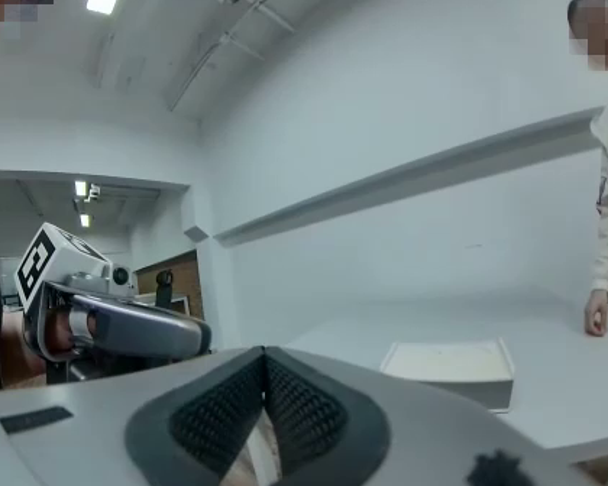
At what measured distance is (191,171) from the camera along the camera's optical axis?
220.4cm

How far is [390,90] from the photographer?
3.532ft

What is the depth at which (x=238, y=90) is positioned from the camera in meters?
1.868

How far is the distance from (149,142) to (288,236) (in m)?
1.827

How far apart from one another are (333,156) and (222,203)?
49.99 inches

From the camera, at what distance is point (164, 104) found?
1.973 meters

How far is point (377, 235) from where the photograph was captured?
133.4 centimetres

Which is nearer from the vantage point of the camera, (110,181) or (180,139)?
(110,181)

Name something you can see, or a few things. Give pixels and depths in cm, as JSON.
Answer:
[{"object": "box", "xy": [450, 365], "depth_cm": 36.5}]

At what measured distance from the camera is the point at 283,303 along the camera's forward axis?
5.985 feet

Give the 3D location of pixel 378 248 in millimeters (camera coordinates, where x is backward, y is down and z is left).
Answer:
(-1331, 32, -456)

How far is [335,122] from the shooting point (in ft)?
4.257

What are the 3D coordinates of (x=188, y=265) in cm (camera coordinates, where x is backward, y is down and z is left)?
(-290.9, 34.1, 167.5)

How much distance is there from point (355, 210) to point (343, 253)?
0.297 metres

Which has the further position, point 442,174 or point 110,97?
point 110,97

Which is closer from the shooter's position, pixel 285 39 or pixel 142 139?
pixel 285 39

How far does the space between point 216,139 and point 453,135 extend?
7.070 feet

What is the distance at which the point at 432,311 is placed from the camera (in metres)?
0.897
